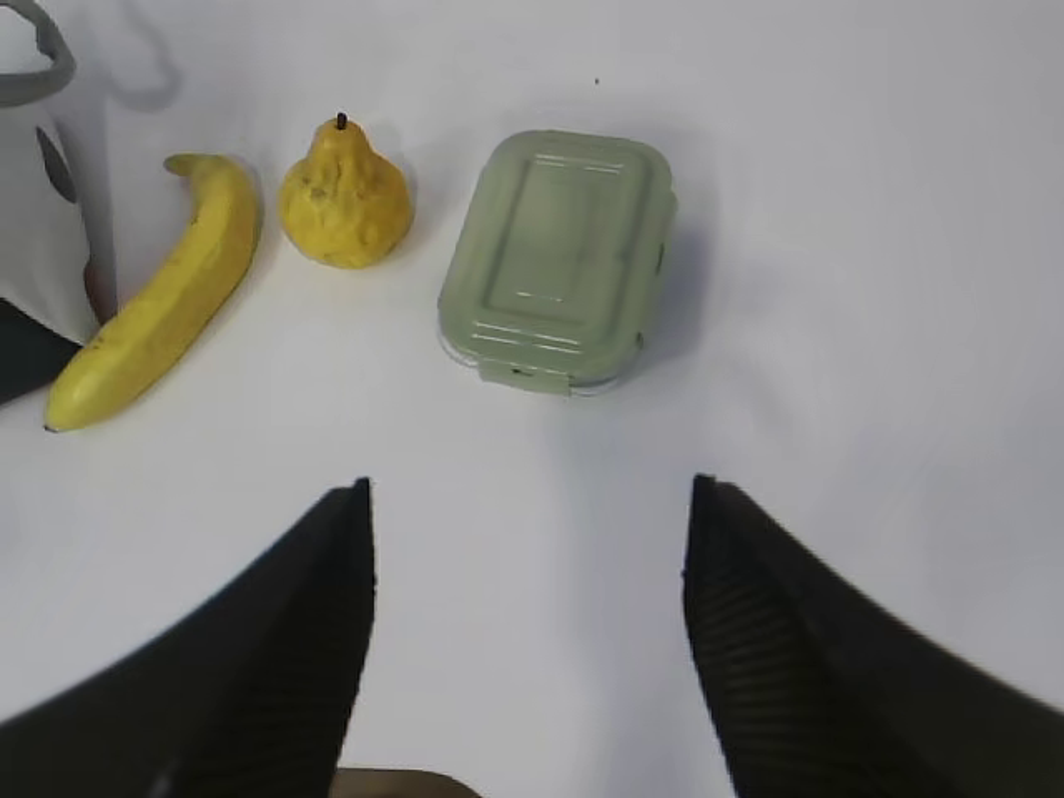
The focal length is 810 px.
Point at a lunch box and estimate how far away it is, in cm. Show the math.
Position in the image: (557, 256)
Edges: (461, 232), (661, 289)
Size in pixels = sqrt((661 - 461)^2 + (289 - 232)^2) = 208 px
True size ≈ 10.7 cm
Distance from the camera = focal length * true size / size in pixels = 810 * 10.7 / 208 = 41.7 cm
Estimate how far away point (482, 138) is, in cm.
52.3
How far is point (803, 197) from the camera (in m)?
0.474
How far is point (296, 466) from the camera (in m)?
0.441
